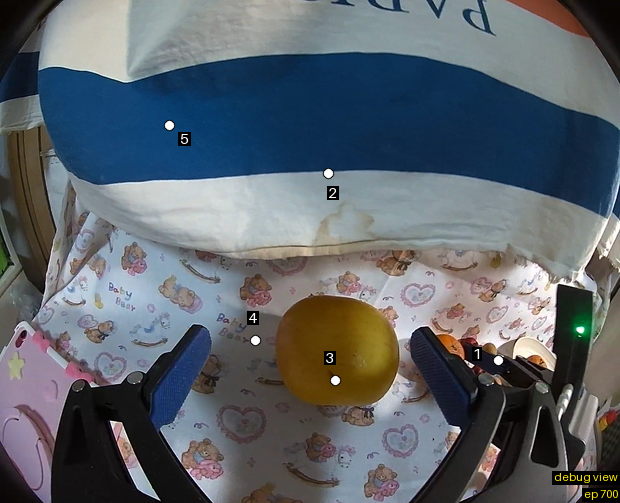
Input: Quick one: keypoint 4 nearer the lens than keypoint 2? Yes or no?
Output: No.
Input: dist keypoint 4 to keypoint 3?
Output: About 104 mm.
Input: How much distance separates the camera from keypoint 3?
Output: 121 mm.
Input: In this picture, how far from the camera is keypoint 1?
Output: Keypoint 1 sits about 157 mm away.
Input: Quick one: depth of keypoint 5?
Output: I'd estimate 88 mm.
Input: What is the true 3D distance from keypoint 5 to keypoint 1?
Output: Roughly 305 mm.
